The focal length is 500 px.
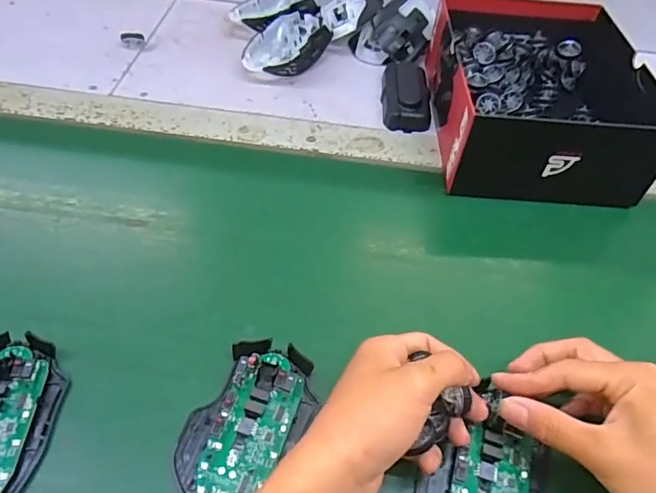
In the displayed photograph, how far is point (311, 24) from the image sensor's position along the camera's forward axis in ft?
1.994

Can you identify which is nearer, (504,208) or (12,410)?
(12,410)

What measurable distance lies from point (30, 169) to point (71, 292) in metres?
0.145

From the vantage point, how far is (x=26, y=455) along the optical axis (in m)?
0.303

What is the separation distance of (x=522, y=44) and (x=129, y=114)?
454 millimetres

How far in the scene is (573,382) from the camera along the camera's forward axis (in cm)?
29.9

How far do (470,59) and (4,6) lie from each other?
0.595 metres

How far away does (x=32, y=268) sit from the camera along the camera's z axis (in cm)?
40.2

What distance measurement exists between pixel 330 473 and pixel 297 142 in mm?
349

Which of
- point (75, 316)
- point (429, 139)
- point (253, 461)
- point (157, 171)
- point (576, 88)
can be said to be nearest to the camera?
point (253, 461)

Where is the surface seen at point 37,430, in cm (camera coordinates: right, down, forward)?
(-18.3, 11.6, 31.3)

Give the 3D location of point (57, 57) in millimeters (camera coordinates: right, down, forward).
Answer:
(-316, -221, 584)

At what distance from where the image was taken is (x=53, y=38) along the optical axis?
2.002 feet

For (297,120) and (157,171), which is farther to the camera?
(297,120)

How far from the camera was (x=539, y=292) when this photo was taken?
64.9 centimetres

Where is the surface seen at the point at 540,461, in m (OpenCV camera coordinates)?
(0.138, 0.139, 0.320)

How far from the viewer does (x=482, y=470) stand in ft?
1.018

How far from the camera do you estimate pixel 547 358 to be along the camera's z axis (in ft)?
1.111

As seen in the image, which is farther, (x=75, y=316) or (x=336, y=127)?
(x=336, y=127)

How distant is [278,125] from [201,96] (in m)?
0.100

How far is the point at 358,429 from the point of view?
0.253 meters

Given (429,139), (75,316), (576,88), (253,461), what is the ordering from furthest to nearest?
(576,88), (429,139), (75,316), (253,461)

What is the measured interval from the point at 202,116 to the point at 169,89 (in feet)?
0.226
